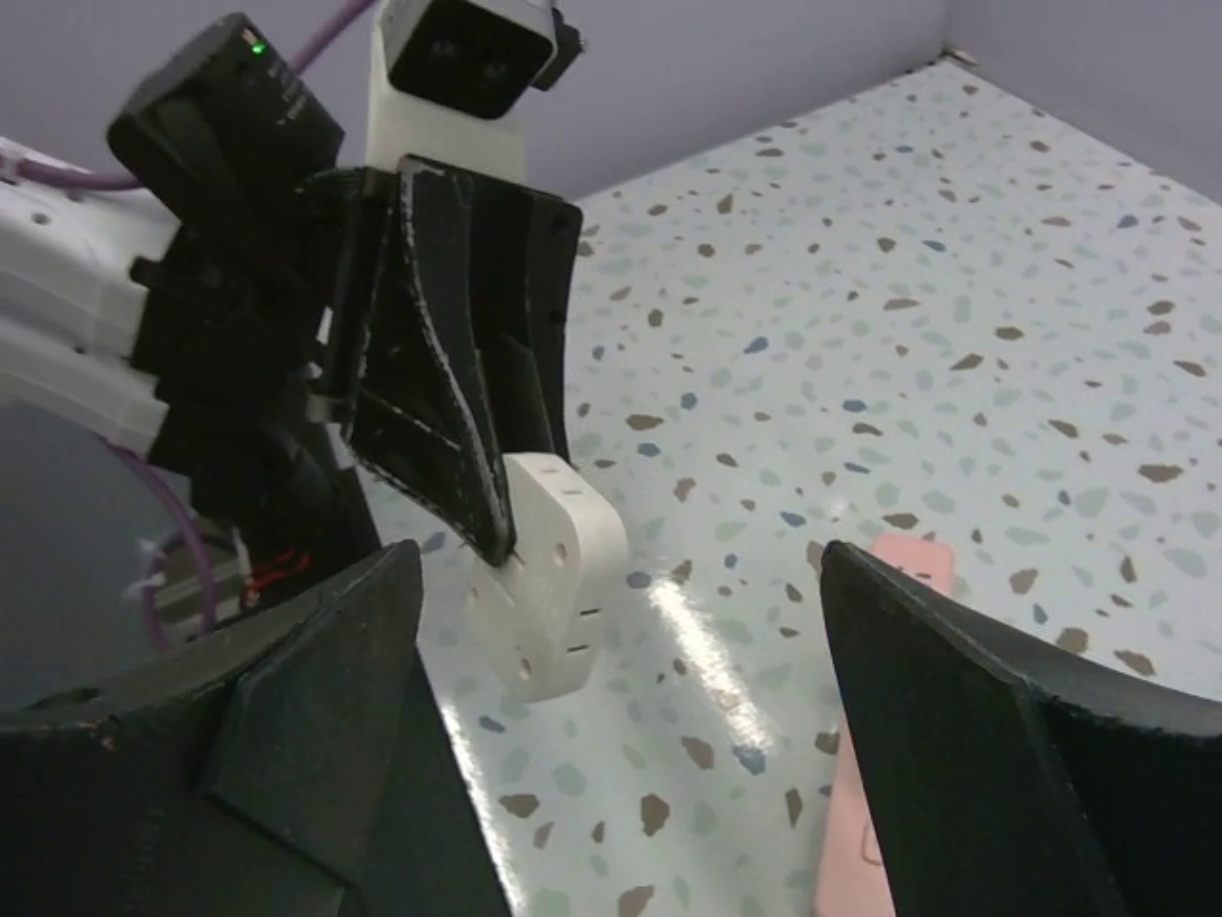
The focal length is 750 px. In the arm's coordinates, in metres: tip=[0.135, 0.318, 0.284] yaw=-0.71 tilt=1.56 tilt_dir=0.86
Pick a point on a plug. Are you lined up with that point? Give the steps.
Plug: at (537, 610)
Where the gripper would land if it went straight down: (693, 865)
Error right in the image ≈ -0.030 m
Error up in the image ≈ 0.023 m
Image right, in the arm's axes = (cos(yaw), sin(yaw)) = (cos(-0.71), sin(-0.71)) = (0.758, -0.652)
Image up, in the arm's axes = (-sin(yaw), cos(yaw)) = (0.652, 0.758)
Move = error right · image right + error up · image up = -0.030 · (0.758, -0.652) + 0.023 · (0.652, 0.758) = (-0.008, 0.037) m
Target = tip + move = (0.135, 0.318) + (-0.008, 0.037) = (0.127, 0.355) m
Length of the move = √((-0.008)² + 0.037²) = 0.038 m
Lined up (within 0.02 m)? 0.038 ≥ 0.02, so no
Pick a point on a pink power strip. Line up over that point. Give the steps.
Pink power strip: at (850, 887)
Where the gripper would land if it went straight down: (693, 865)
Error right in the image ≈ 0.069 m
Error up in the image ≈ -0.016 m
Image right, in the arm's axes = (cos(yaw), sin(yaw)) = (cos(-0.71), sin(-0.71)) = (0.758, -0.652)
Image up, in the arm's axes = (-sin(yaw), cos(yaw)) = (0.652, 0.758)
Move = error right · image right + error up · image up = 0.069 · (0.758, -0.652) + (-0.016) · (0.652, 0.758) = (0.042, -0.057) m
Target = tip + move = (0.135, 0.318) + (0.042, -0.057) = (0.177, 0.261) m
Length of the move = √(0.042² + (-0.057)²) = 0.071 m
Lined up before the move (within 0.02 m)? 0.071 ≥ 0.02, so no
